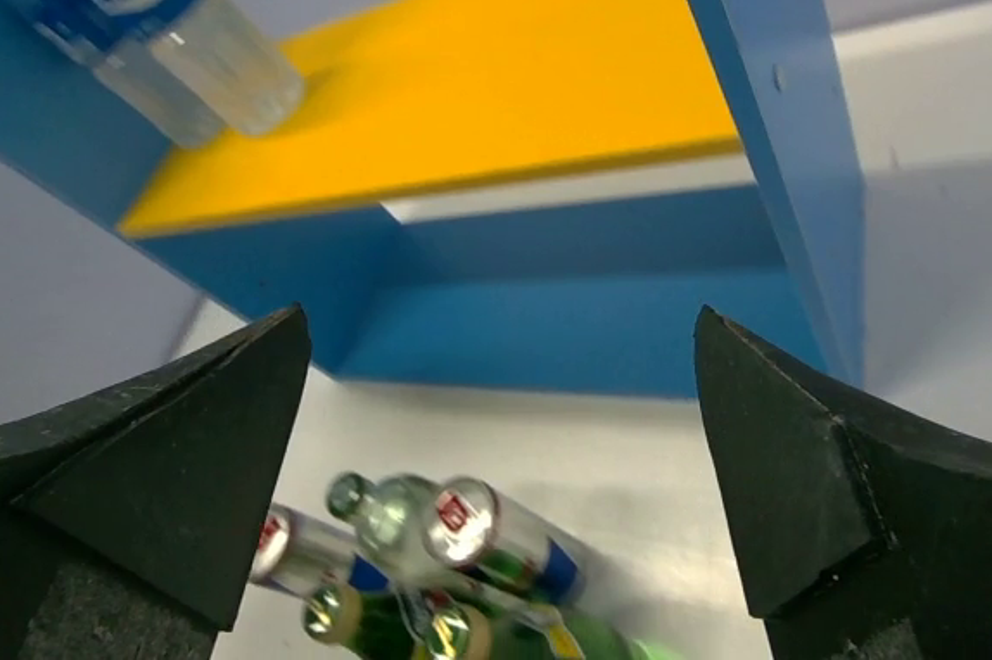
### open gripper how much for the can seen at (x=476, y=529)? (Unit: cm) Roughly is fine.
The can seen at (x=476, y=529): about 5 centimeters.

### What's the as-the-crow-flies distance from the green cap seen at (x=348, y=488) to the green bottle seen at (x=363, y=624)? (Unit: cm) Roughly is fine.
approx 8 centimeters

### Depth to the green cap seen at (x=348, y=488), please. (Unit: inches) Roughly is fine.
That's 16 inches.

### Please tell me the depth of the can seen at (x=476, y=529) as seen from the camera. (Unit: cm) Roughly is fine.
Approximately 39 centimeters.

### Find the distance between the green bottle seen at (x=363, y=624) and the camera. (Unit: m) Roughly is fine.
Around 0.35 meters.

